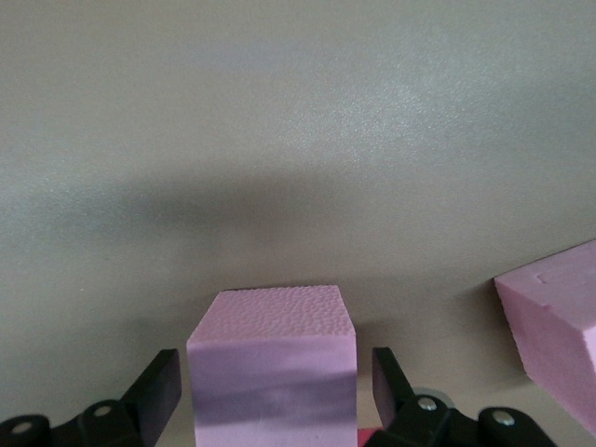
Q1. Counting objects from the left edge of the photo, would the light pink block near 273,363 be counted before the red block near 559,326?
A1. Yes.

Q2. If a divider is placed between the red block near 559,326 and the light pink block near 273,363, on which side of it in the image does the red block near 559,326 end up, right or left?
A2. Right.

